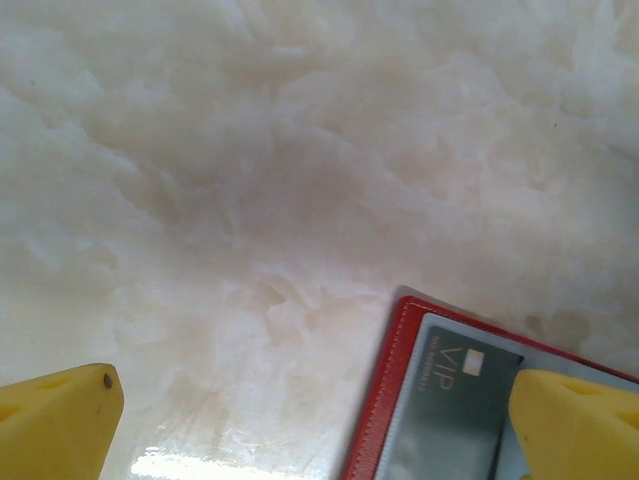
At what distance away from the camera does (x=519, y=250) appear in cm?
19.5

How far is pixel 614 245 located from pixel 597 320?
41 mm

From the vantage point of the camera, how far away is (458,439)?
0.600 ft

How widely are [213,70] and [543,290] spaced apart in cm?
18.9

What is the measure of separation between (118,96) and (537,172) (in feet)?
0.653

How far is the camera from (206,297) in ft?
0.534

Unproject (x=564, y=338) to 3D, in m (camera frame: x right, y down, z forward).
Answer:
(0.129, 0.049, 0.199)

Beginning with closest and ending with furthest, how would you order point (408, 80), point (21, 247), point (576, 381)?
1. point (576, 381)
2. point (21, 247)
3. point (408, 80)

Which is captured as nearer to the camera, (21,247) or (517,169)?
(21,247)

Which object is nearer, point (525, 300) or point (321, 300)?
point (321, 300)

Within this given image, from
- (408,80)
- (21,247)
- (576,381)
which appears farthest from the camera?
(408,80)

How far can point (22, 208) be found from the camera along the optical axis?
149mm

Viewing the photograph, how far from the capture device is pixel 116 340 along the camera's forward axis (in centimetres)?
15.5

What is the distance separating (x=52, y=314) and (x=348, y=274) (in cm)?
12.0

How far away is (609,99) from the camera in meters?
0.209

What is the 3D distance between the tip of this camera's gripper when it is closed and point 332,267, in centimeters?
8.5

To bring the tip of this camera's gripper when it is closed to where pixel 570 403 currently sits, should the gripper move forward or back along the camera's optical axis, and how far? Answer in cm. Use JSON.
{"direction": "back", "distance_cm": 1.9}

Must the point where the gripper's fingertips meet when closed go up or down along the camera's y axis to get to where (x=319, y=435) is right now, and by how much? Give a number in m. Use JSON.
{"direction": "down", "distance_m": 0.050}

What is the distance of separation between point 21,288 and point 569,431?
0.583 feet

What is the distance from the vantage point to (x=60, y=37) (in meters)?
0.153

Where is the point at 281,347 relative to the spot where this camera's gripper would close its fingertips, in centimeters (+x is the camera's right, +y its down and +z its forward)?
(-1.4, 1.0, 7.5)

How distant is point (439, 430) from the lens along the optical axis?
181 mm

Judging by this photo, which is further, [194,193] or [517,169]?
[517,169]

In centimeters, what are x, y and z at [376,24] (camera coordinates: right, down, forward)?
(3.0, -10.2, 18.2)

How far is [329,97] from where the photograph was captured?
17.6 cm

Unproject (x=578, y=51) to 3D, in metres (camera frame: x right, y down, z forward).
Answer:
(0.141, -0.102, 0.206)

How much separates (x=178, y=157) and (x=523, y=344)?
0.184 meters
